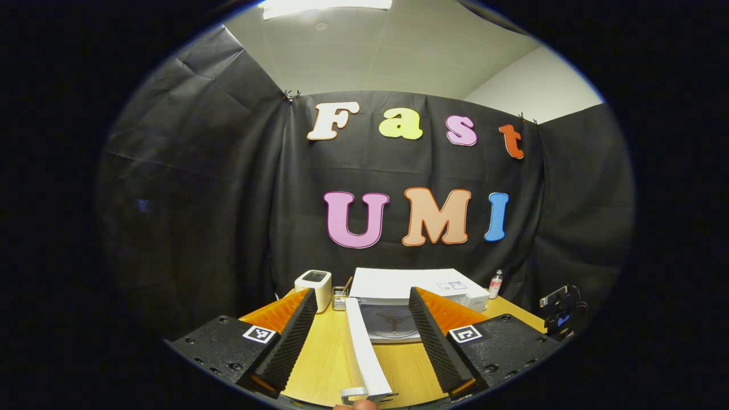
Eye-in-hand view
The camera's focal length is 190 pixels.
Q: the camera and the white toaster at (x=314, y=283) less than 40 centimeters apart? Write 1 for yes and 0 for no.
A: 0
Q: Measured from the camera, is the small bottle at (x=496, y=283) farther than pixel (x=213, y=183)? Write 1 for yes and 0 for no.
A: 1
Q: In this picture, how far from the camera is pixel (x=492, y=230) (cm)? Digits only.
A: 78.9
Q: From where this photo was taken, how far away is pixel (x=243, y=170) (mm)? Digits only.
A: 650
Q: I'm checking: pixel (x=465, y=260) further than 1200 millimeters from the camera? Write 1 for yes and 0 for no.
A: 0
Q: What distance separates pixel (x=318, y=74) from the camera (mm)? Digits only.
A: 1405
